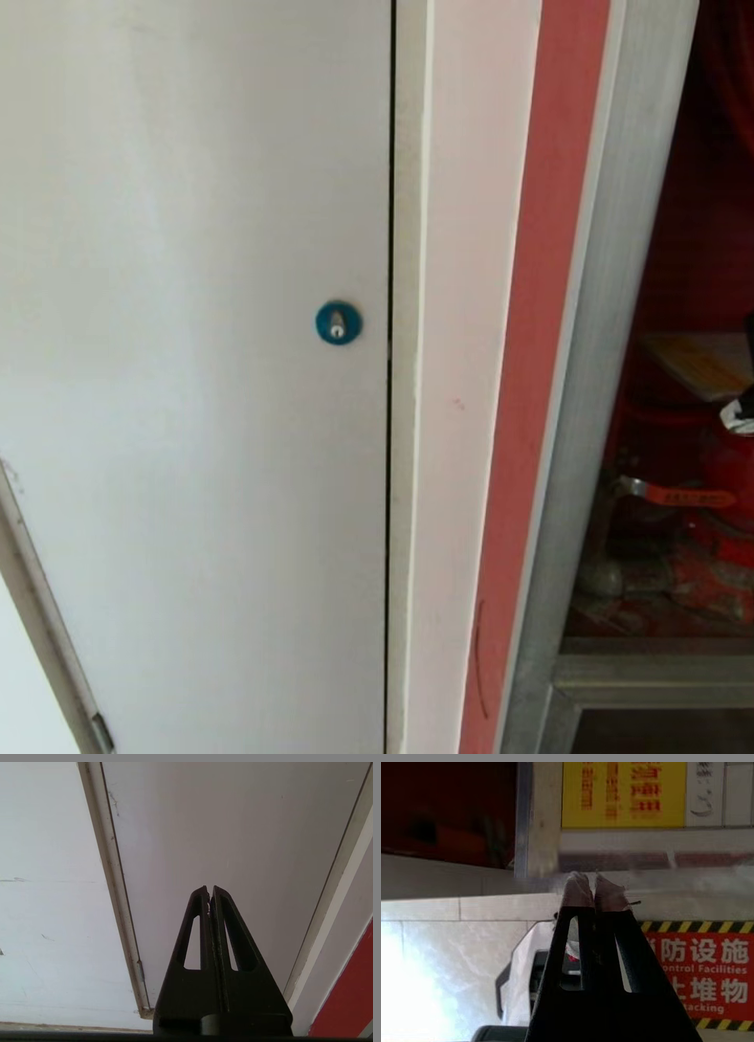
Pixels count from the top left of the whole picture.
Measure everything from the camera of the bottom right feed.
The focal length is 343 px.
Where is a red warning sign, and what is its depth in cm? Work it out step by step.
Location: (714, 978)
Endpoints: (710, 921), (710, 1028)
Span in the image = 1028 - 921 = 107 px
Real span ~ 39.4 cm
Distance = focal length * real span / span in the image = 343 * 39.4 / 107 = 126.3 cm
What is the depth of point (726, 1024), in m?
1.211
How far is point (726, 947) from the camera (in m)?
1.170
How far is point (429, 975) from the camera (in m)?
1.565
